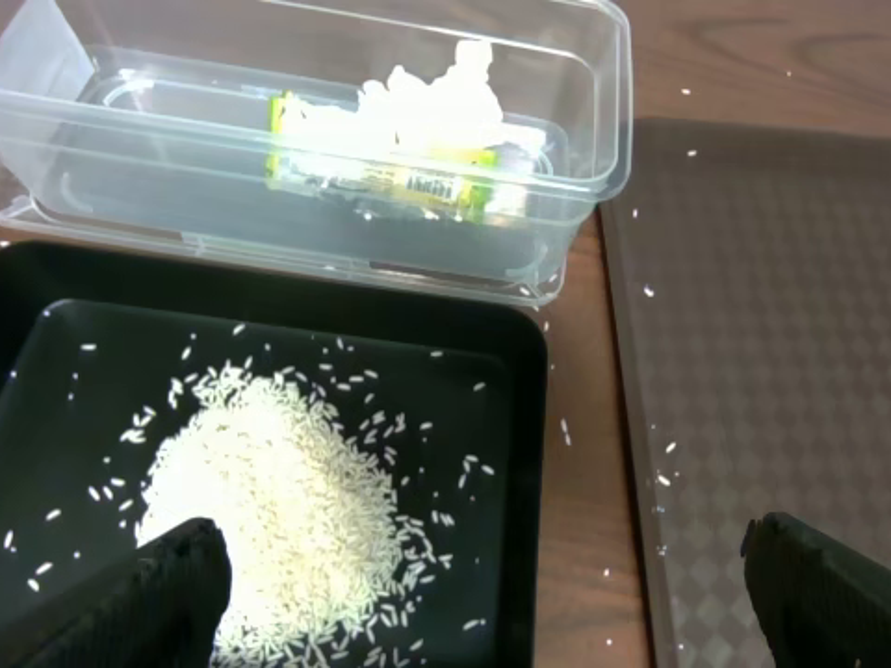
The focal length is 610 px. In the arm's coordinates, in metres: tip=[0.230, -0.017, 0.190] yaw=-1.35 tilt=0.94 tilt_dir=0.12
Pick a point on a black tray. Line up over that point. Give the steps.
Black tray: at (6, 427)
Where the gripper would land: (417, 608)
Gap right in the image ≈ -0.200 m
Gap up in the image ≈ 0.076 m
Image right, in the arm's axes = (cos(yaw), sin(yaw)) = (cos(-1.35), sin(-1.35)) = (0.219, -0.976)
Image up, in the arm's axes = (-sin(yaw), cos(yaw)) = (0.976, 0.219)
Move = gap right × image right + gap up × image up = -0.200 × (0.219, -0.976) + 0.076 × (0.976, 0.219) = (0.030, 0.212) m
Target = tip + move = (0.230, -0.017) + (0.030, 0.212) = (0.260, 0.195) m
Distance to move = √(0.030² + 0.212²) = 0.214 m
Lined up before moving (within 0.02 m)? 0.214 ≥ 0.02, so no
